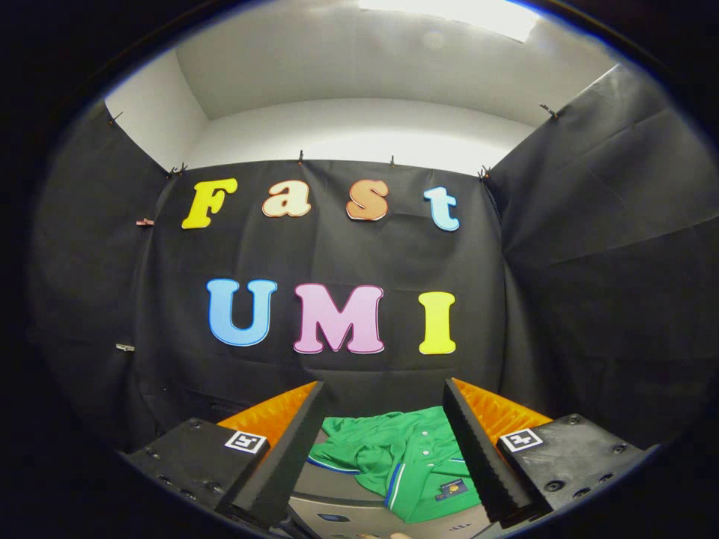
**Which one is more distant from the lens: the spot at pixel (556, 358) or the spot at pixel (513, 390)?**
the spot at pixel (513, 390)

**Does the gap between the lens and the spot at pixel (308, 283) exceed 70 inches? Yes or no?**
no

**Can you measure the spot at pixel (556, 358) to the spot at pixel (513, 390), in inches?**
10.1 inches

